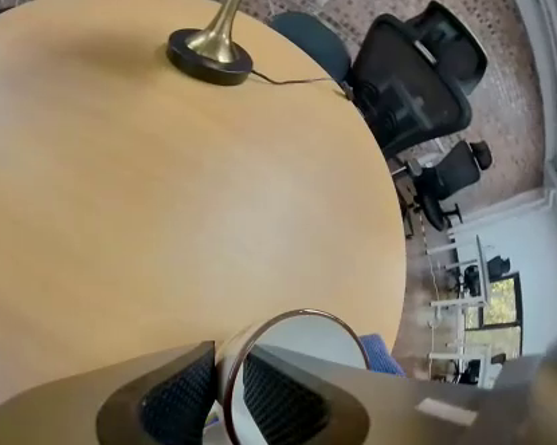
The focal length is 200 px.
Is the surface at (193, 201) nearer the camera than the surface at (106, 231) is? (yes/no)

no

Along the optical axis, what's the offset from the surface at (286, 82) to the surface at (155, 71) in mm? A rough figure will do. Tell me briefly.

Something like -161mm.

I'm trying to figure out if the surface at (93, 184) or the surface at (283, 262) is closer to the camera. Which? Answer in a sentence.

The nearer one is the surface at (93, 184).

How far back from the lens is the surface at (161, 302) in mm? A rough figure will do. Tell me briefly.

Somewhere near 132mm.

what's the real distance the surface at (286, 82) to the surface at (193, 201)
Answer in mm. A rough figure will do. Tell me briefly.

Estimated: 327mm.

